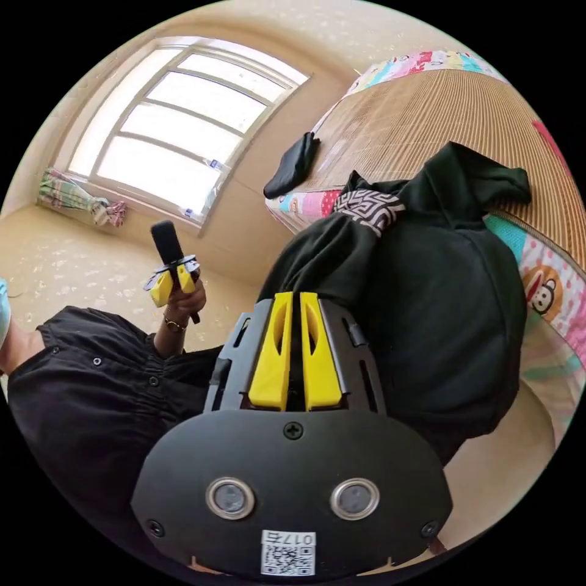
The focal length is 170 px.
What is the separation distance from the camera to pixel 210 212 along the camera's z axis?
4.444ft

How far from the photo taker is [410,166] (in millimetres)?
227

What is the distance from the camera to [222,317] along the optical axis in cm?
111.8

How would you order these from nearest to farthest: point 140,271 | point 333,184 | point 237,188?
point 333,184
point 140,271
point 237,188

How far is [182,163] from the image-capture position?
1.12 meters

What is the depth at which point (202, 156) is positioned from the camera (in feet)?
3.79

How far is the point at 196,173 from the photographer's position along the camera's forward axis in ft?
4.01

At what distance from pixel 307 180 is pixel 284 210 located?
0.617ft

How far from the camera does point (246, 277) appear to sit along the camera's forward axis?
1813 millimetres

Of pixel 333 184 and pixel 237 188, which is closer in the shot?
pixel 333 184

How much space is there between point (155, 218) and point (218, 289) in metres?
0.95

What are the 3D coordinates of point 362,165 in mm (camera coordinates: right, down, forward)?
(191, -358, 351)

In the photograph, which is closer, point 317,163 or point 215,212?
point 317,163

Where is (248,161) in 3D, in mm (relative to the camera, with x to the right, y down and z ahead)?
(-392, -1241, 1211)

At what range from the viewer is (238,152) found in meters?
1.17

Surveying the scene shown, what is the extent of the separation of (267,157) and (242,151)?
241 millimetres

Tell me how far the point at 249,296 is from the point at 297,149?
4.202ft

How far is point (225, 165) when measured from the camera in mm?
1217

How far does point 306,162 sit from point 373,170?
0.44 m

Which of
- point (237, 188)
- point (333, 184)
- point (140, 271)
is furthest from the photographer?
point (237, 188)

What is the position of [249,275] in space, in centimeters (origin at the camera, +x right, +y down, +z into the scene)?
(-46.1, -25.5, 181.1)

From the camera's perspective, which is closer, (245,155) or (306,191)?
(306,191)

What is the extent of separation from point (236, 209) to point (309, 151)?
1000 millimetres
